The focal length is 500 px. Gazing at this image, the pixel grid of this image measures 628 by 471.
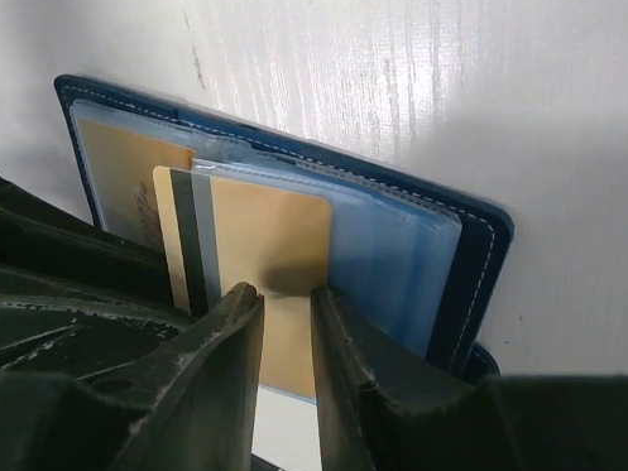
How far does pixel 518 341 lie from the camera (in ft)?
0.42

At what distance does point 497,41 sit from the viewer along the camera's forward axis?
0.10m

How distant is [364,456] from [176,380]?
0.104 ft

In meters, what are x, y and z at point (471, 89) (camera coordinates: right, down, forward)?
(0.033, -0.031, 0.104)

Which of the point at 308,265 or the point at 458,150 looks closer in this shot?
the point at 458,150

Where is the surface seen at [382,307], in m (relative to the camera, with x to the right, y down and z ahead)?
(0.019, 0.020, 0.141)

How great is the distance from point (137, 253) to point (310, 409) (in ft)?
0.30

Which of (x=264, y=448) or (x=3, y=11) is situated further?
(x=264, y=448)

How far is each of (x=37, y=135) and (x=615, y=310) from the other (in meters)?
0.22

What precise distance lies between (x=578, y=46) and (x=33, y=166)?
22.3 centimetres

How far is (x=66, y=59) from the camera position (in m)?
0.17

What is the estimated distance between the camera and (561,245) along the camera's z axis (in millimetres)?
111

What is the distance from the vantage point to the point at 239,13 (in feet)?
0.41

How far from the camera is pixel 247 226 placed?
14.5cm

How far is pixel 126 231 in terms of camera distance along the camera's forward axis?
0.626 ft

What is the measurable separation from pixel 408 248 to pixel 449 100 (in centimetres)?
3.7

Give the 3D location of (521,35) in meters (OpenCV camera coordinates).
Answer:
(0.039, -0.038, 0.095)

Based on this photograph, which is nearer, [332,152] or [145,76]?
[332,152]

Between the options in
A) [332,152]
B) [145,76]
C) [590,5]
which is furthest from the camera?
[145,76]

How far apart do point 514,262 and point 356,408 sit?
7.2 centimetres

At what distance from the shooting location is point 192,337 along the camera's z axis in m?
0.10

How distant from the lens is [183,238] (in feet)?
0.51

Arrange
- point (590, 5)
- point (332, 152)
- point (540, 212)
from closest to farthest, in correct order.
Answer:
point (590, 5) < point (540, 212) < point (332, 152)
